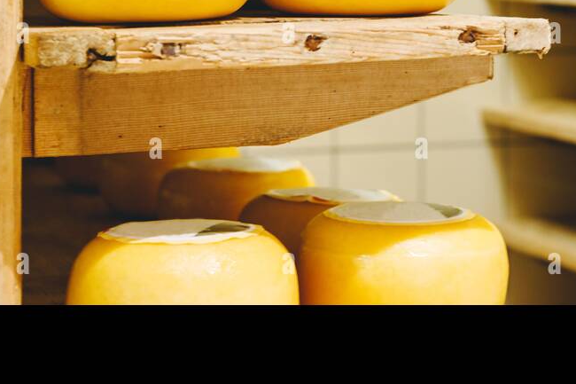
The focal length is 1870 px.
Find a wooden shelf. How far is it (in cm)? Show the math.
Location: (249, 75)
Edges: (27, 103), (548, 43)
Apparent size = √((548 − 27)² + (103 − 43)²) = 524 px
Actual size ≈ 61.4 cm
Depth = focal length × actual size ÷ apparent size = 1870 × 61.4 ÷ 524 = 219.1 cm
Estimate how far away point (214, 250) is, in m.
2.10
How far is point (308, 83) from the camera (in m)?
2.32
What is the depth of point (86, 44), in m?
2.02
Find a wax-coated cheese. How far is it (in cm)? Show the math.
Location: (184, 265)
Edges: (72, 268), (292, 265)
Apparent size = √((292 − 72)² + (268 − 265)²) = 220 px
Actual size ≈ 24.8 cm
Depth = focal length × actual size ÷ apparent size = 1870 × 24.8 ÷ 220 = 210.8 cm
